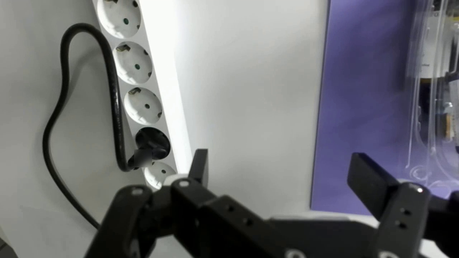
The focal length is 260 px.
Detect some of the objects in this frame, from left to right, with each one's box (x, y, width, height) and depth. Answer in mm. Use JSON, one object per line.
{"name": "black power cable", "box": [42, 23, 101, 206], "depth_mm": 211}
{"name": "white power strip", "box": [93, 0, 99, 190], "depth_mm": 228}
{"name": "purple mat", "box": [311, 0, 104, 214], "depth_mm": 255}
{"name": "clear plastic container", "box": [405, 0, 54, 197], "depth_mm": 208}

